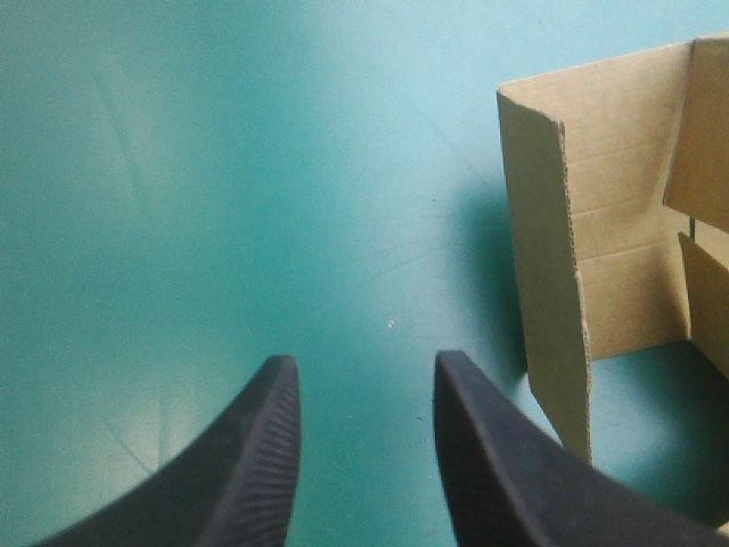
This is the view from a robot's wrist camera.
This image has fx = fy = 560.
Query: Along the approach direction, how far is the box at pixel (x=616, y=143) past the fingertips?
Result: The box at pixel (x=616, y=143) is 19.9 cm ahead.
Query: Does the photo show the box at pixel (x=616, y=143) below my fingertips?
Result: No.
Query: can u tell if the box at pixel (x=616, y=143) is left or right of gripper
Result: For the box at pixel (x=616, y=143), it's right.
